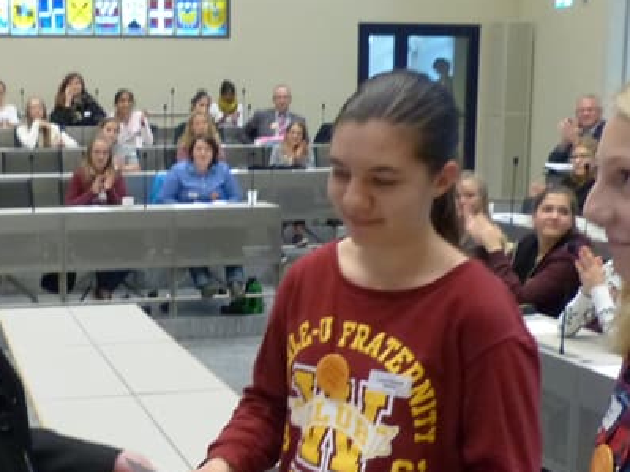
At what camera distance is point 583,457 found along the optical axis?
326 cm

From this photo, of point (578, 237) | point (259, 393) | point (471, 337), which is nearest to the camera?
point (471, 337)

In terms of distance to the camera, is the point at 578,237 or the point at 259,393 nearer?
the point at 259,393

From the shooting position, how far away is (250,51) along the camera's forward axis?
488 inches

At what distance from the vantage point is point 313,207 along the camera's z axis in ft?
26.8

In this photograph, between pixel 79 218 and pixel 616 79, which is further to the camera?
pixel 616 79

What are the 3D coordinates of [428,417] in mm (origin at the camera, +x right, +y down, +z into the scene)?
(145, 235, 1401)

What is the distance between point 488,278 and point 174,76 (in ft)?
36.1

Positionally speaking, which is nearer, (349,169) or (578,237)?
(349,169)

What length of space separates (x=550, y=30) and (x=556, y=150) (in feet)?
10.4

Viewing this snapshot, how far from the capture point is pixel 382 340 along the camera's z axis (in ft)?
4.70

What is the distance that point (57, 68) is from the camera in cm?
1173

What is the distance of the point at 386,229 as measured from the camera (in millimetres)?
1458

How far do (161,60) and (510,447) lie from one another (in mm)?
11110

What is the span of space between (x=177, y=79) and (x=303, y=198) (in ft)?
15.1

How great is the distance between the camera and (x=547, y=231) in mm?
4460

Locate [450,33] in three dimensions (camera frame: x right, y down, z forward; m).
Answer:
(1.60, -2.42, 13.31)

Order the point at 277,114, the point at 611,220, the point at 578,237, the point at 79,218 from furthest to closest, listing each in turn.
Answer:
the point at 277,114
the point at 79,218
the point at 578,237
the point at 611,220

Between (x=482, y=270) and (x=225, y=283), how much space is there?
5.89m

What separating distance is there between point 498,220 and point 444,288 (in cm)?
572

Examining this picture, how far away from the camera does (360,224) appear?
146 centimetres

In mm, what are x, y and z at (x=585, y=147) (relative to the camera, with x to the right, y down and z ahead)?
(1638, -536, 6883)

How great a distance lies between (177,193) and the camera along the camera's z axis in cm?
726
